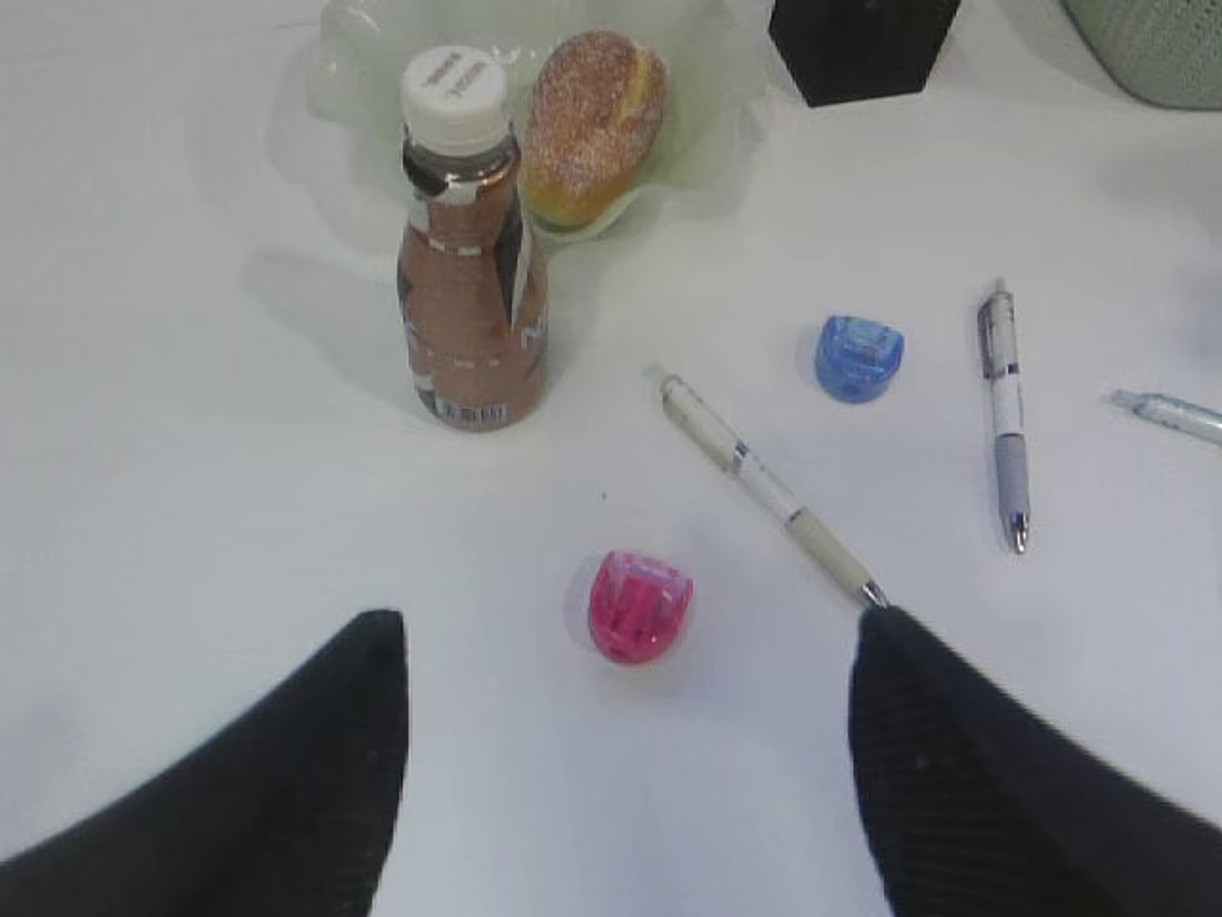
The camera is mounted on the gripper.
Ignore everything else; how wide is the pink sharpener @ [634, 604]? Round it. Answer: Roughly 0.04m.
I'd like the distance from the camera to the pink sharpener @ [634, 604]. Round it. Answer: Roughly 0.35m.
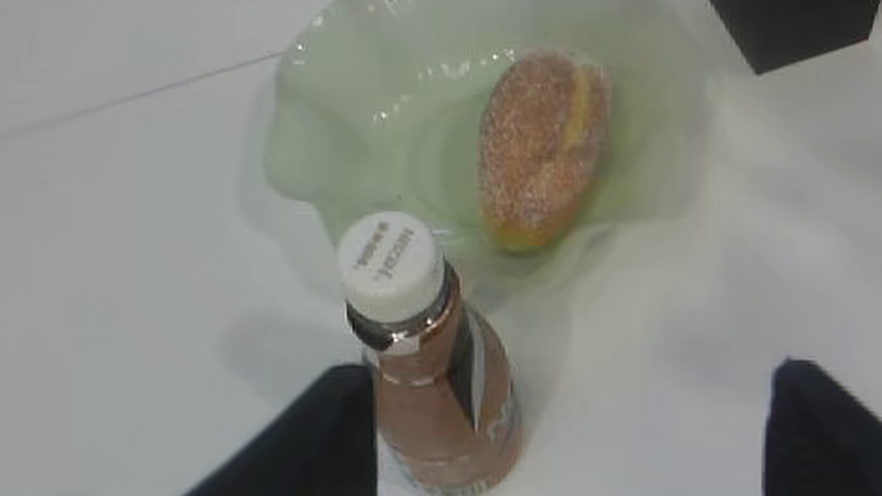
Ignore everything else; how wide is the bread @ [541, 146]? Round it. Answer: Roughly 0.06m.
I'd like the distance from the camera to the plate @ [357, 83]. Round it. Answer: Roughly 0.50m.
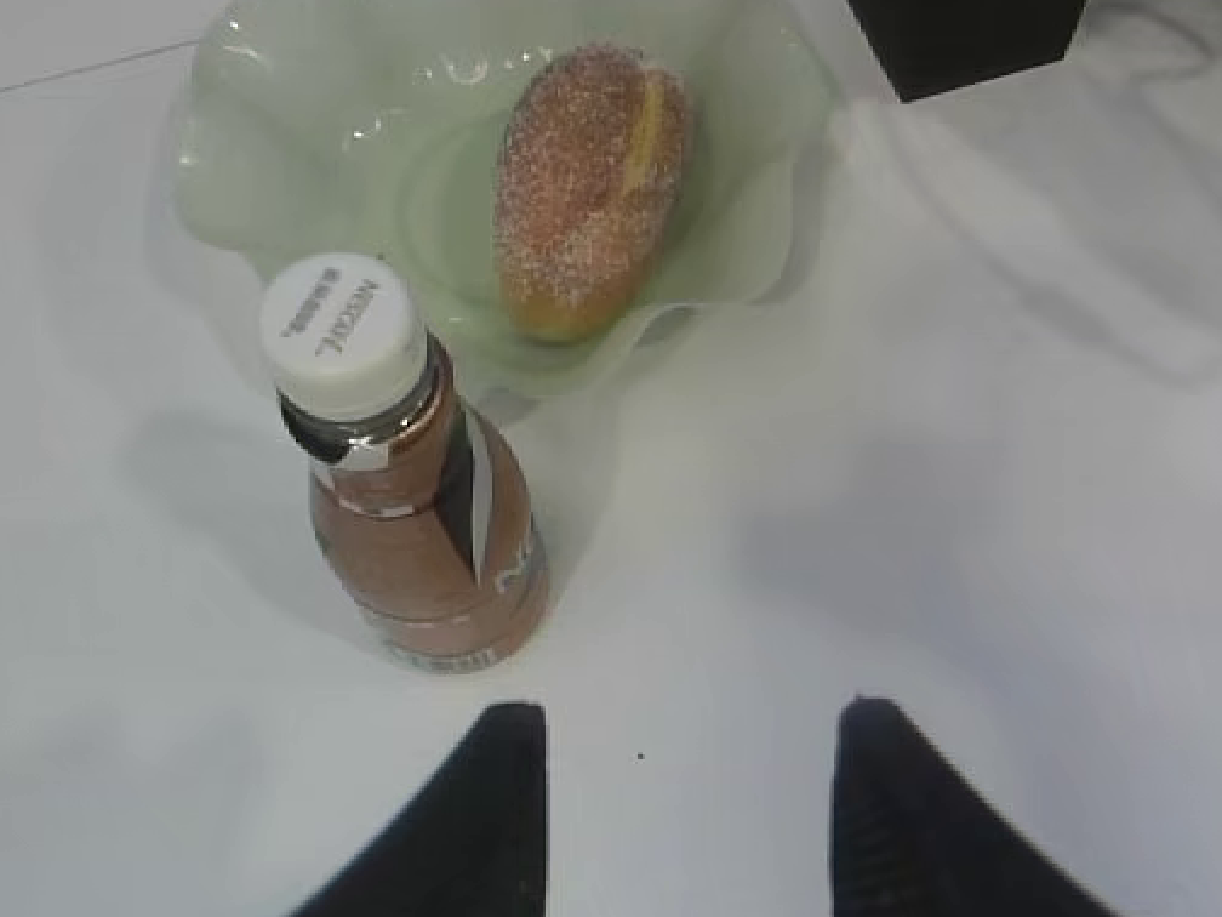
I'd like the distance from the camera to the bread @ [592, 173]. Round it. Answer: Roughly 0.38m.
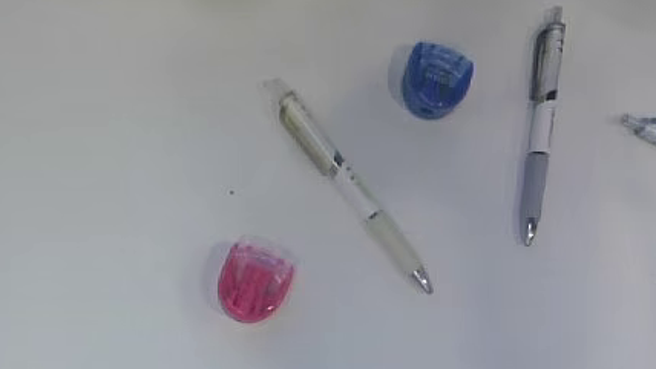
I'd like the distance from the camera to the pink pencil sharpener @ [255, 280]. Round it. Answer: Roughly 0.40m.
